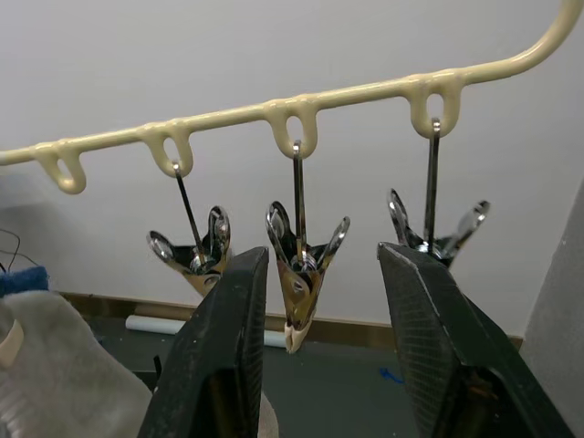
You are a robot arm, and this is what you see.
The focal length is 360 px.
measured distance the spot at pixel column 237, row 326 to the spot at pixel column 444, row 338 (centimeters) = 3.8
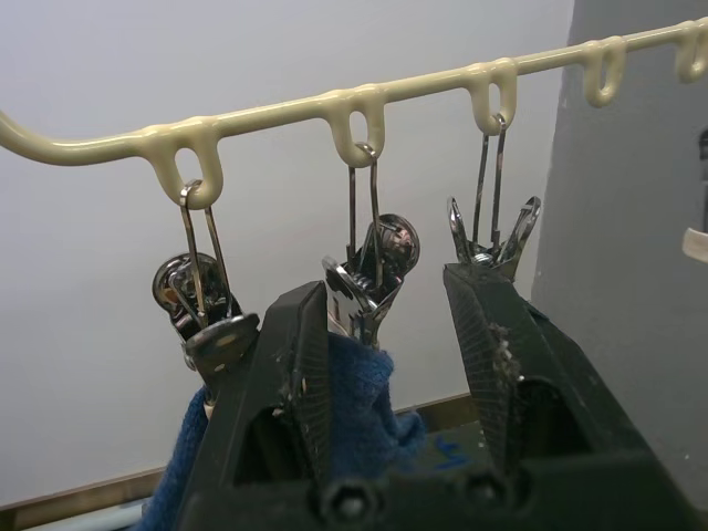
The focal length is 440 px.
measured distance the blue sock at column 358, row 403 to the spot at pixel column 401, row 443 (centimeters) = 1.6
